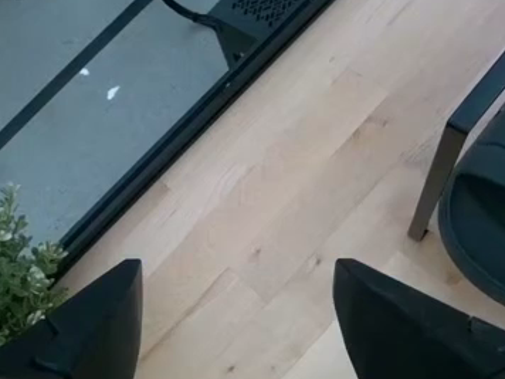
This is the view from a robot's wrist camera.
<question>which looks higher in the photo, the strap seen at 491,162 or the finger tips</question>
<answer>the strap seen at 491,162</answer>
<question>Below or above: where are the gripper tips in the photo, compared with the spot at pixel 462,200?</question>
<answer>below</answer>
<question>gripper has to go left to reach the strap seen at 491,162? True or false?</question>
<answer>false</answer>
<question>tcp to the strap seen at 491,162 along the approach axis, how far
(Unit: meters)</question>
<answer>0.179</answer>
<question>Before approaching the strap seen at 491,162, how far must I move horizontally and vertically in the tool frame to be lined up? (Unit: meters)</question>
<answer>right by 0.174 and down by 0.023</answer>
